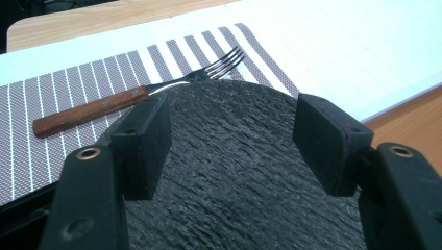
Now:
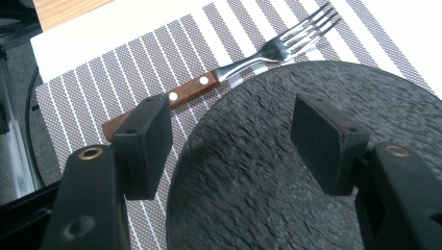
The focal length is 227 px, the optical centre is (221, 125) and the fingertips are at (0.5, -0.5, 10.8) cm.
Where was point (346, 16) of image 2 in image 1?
[252, 54]
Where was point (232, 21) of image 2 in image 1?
[169, 57]
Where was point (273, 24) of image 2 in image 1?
[199, 60]
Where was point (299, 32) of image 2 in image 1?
[218, 67]
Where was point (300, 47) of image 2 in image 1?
[218, 76]
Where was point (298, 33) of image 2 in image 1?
[218, 67]
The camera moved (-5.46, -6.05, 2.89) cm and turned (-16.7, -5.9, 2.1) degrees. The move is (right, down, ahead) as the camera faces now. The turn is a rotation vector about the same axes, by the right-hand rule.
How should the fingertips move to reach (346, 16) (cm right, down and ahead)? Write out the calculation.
Match in image 1: (252, 54)
Lens distortion: small
Without the rotation = (252, 54) rotated by (16.7, 5.9, -2.1) degrees = (279, -33)
Shift in x = 279 - 346 = -67 px
Pixels from centre = 279 - 221 = 58 px
Depth = (focal length * move right - pixels from centre * move ahead) / shift = (227 * (-5.46) - 58 * 2.89) / (-67) = (-1239.42 - 167.62) / (-67) = -1407.04 / (-67) = 21.0 cm
Right of the camera ~ 11.7 cm
Down from the camera ~ -10.2 cm
From the fingertips = (right, down, depth) - fingertips = (11.7, -10.2, 21.0) - (0.5, -0.5, 10.8) = (11.2, -9.7, 10.2) cm
If I closed now, would that point be between the fingertips? no
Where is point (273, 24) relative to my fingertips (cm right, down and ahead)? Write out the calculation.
Match in image 1: (199, 60)
Lens distortion: small
Without the rotation = (199, 60) rotated by (16.7, 5.9, -2.1) degrees = (217, -19)
Shift in x = 217 - 273 = -56 px
Pixels from centre = 217 - 221 = -4 px
Depth = (focal length * move right - pixels from centre * move ahead) / shift = (227 * (-5.46) - (-4) * 2.89) / (-56) = (-1239.42 - (-11.56)) / (-56) = -1227.86 / (-56) = 21.9 cm
Right of the camera = (x - centre x) * depth / focal length = (273 - 221) * 21.9 / 227 = 5.0 cm
Down from the camera = (y - centre y) * depth / focal length = (24 - 125) * 21.9 / 227 = -9.7 cm
From the fingertips = (right, down, depth) - fingertips = (5.0, -9.7, 21.9) - (0.5, -0.5, 10.8) = (4.5, -9.2, 11.1) cm
If I closed now, would that point be between the fingertips? no
